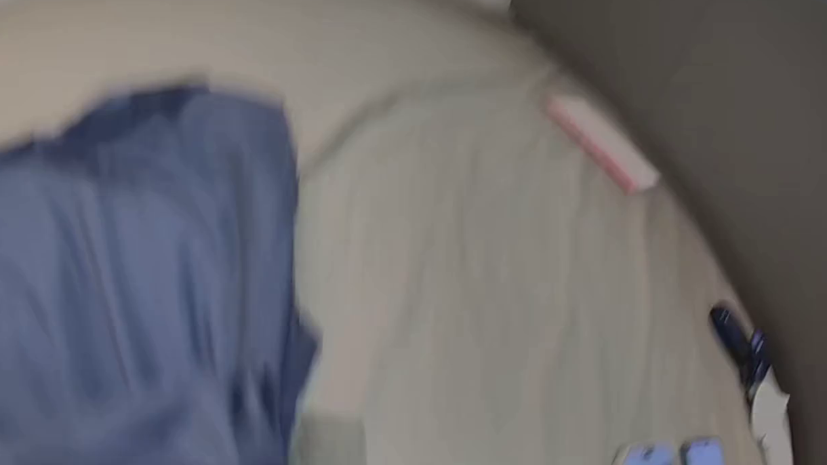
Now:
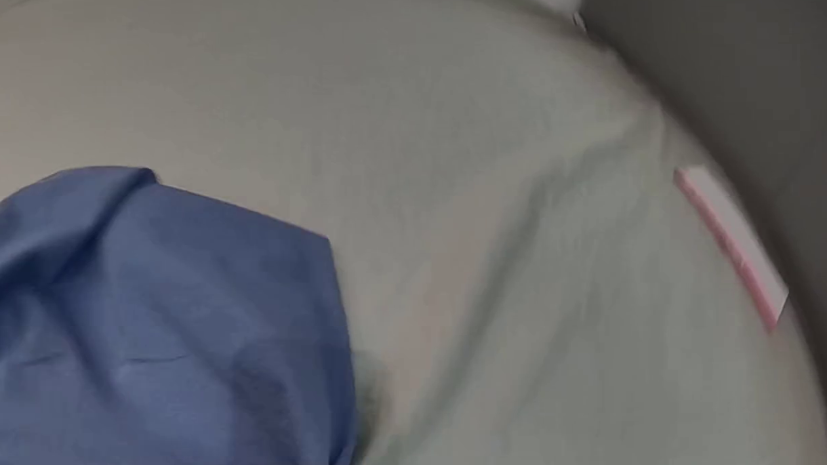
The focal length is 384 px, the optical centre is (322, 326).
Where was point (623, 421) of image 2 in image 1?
[436, 181]
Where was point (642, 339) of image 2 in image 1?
[458, 158]
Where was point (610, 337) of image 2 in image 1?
[431, 153]
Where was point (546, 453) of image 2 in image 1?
[383, 181]
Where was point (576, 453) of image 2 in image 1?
[402, 184]
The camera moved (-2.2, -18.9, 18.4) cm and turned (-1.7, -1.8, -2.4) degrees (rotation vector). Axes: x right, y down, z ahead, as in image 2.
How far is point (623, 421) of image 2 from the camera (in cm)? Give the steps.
Same point in image 1: (436, 181)
Lens distortion: too large to triangulate
Depth: about 14.6 cm
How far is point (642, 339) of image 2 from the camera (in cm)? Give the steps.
Same point in image 1: (458, 158)
Lens distortion: too large to triangulate
Depth: about 17.0 cm
